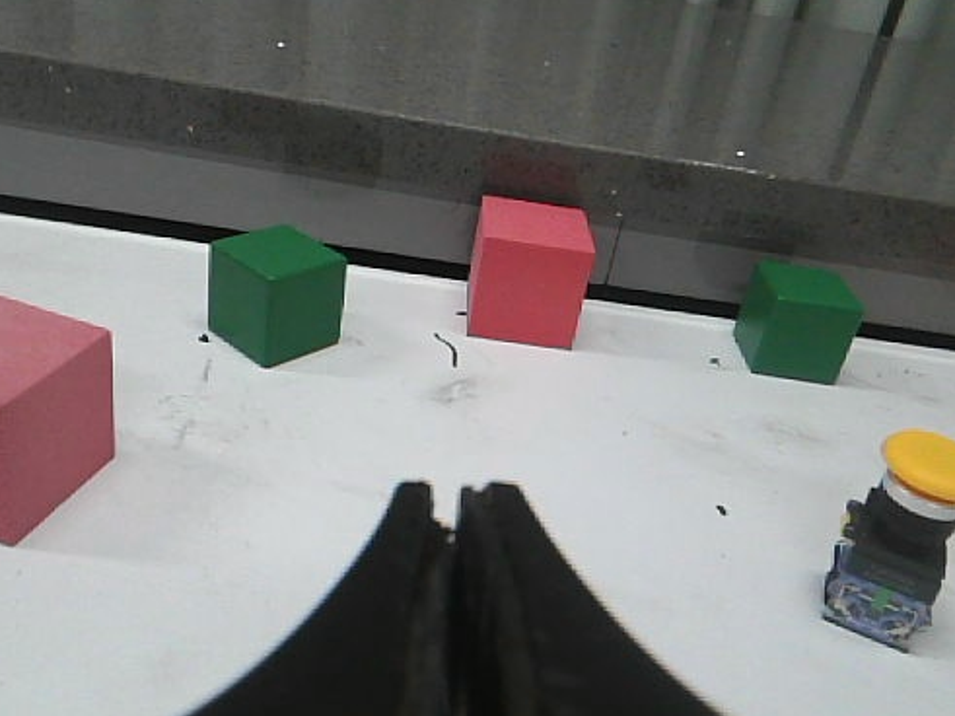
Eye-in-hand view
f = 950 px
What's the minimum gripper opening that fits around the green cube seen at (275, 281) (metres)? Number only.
0.065
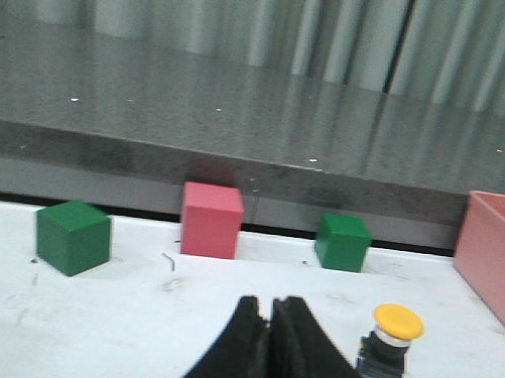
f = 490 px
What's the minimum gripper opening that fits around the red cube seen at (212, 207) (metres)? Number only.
0.061
